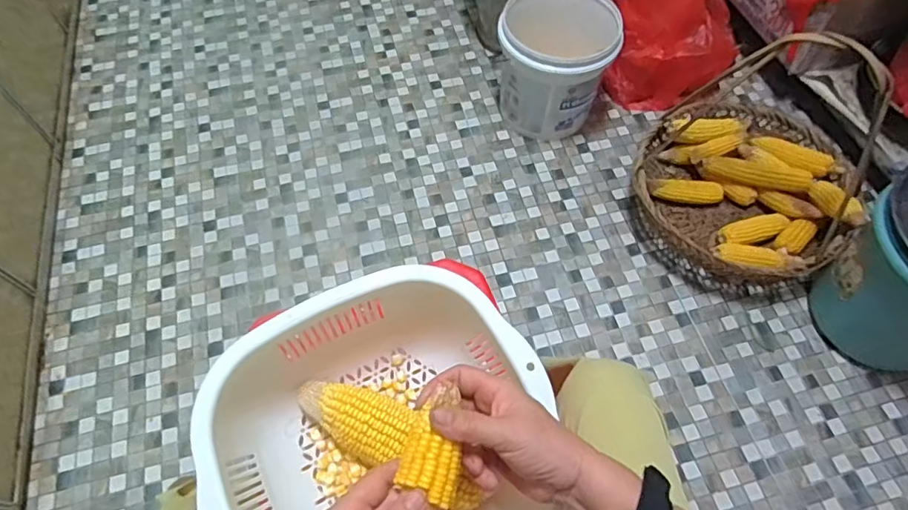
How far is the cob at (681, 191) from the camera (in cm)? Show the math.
Edges: (648, 189), (724, 194)
Actual size ≈ 16.7 cm
Apparent size = √((724 − 648)² + (194 − 189)²) = 76 px
Focal length ≈ 540 px
Depth = focal length × actual size ÷ apparent size = 540 × 16.7 ÷ 76 = 118.7 cm
